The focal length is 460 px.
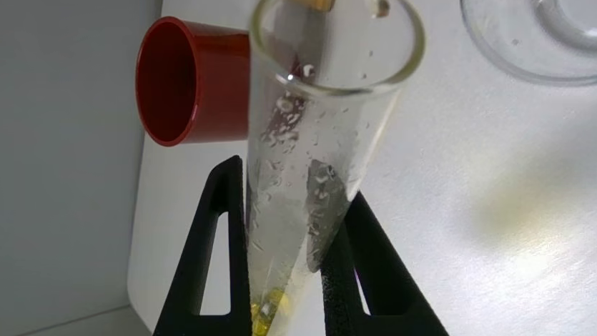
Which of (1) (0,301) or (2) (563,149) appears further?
(1) (0,301)

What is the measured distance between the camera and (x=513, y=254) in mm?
245

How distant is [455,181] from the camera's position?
0.262m

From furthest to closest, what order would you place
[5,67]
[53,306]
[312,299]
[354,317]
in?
1. [53,306]
2. [5,67]
3. [312,299]
4. [354,317]

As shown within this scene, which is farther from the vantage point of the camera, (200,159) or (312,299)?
(200,159)

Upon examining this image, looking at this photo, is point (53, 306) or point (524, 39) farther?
point (53, 306)

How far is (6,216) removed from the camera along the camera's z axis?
1.418ft

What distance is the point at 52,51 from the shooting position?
40.7cm

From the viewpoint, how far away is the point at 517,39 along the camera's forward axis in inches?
9.27

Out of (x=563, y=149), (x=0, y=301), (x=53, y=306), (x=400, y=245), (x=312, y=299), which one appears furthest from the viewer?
(x=53, y=306)

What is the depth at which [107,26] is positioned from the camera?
43.3cm

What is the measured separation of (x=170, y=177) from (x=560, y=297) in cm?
35.6

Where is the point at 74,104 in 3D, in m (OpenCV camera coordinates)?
(-0.224, -0.065, 0.439)

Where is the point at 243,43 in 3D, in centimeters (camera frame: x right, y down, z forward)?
(-3.7, -8.2, 30.7)

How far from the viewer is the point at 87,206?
0.492m

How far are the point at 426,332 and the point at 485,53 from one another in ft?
0.655

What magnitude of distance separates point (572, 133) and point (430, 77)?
75 millimetres

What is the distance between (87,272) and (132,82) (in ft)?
0.774

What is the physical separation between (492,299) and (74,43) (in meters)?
0.401

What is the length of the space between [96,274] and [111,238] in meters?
0.052

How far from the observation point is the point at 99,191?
495 millimetres

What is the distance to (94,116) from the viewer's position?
1.504 ft

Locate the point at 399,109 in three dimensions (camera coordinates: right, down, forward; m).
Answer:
(0.058, -0.034, 0.282)
